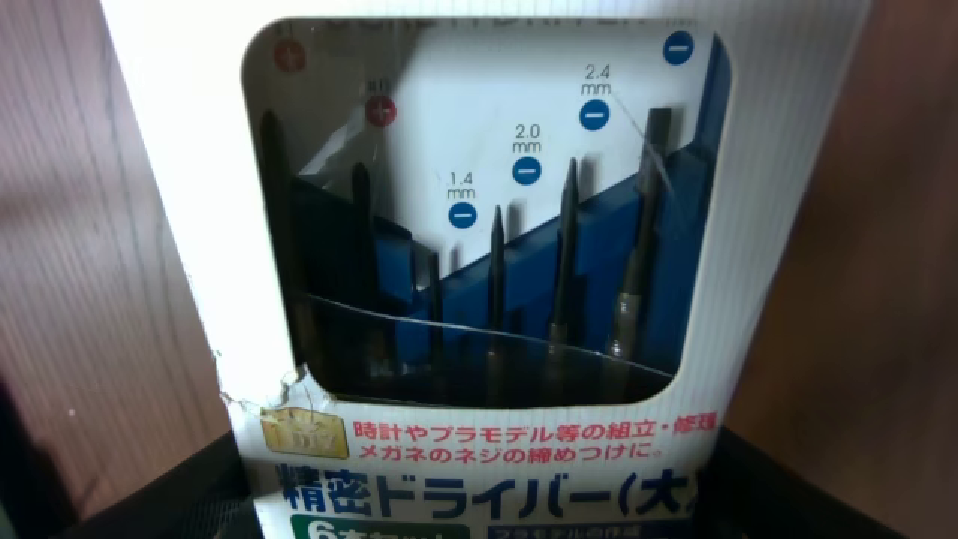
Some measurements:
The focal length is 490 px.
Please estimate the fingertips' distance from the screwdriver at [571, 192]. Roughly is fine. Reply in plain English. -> The screwdriver at [571, 192] is located 5 centimeters from the end effector's fingertips.
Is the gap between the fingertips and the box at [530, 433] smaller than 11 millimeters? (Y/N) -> N
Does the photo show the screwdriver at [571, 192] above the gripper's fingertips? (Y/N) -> Y.
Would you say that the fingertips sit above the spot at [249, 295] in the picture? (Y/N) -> N.
